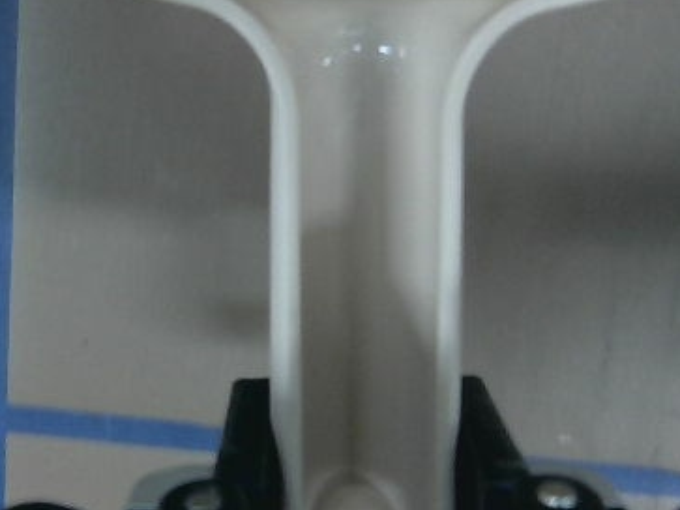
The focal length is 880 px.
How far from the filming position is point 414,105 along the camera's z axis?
5.76 inches

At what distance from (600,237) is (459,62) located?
14.0cm

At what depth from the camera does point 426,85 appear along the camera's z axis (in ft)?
0.475

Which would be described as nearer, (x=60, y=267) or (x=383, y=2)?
(x=383, y=2)

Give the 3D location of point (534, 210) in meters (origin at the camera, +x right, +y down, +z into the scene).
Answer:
(0.058, -0.013, 0.262)

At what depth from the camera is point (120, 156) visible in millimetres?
254

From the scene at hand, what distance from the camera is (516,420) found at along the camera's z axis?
0.279m

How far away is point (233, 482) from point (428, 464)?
0.040 m

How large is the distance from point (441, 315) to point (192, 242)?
0.137 metres

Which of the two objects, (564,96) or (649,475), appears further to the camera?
(649,475)

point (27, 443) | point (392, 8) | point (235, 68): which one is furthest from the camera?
point (27, 443)

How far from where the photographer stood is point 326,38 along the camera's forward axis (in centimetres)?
14.4

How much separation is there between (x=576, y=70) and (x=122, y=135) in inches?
5.21

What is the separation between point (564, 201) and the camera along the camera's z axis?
0.262 meters

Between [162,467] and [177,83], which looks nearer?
[177,83]

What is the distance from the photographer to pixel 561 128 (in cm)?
25.6

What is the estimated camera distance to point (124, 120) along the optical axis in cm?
25.2

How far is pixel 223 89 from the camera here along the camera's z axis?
250 millimetres

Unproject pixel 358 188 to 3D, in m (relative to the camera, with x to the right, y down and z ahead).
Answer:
(0.003, -0.011, 0.149)

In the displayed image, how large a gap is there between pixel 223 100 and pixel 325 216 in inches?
4.53

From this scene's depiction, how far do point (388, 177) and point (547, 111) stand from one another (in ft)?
0.401

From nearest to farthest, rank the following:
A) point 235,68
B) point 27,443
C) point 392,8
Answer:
1. point 392,8
2. point 235,68
3. point 27,443

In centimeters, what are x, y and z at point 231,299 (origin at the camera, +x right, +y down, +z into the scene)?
(-3.3, 1.3, 26.6)
